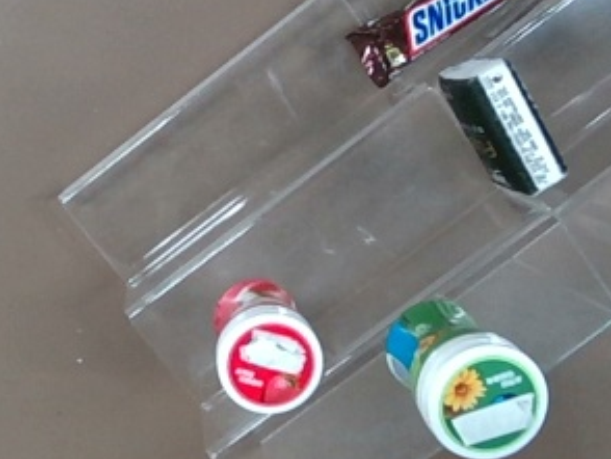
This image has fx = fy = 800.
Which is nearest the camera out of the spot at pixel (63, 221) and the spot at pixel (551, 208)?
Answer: The spot at pixel (551, 208)
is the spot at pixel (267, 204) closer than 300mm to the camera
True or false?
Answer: False
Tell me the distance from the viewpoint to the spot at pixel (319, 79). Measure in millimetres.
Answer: 562mm
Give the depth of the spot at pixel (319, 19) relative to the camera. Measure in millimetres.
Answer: 555mm
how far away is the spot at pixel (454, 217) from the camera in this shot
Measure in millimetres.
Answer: 588mm
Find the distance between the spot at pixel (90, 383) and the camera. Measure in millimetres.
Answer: 573mm
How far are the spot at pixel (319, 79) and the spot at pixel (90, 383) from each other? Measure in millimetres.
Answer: 273mm
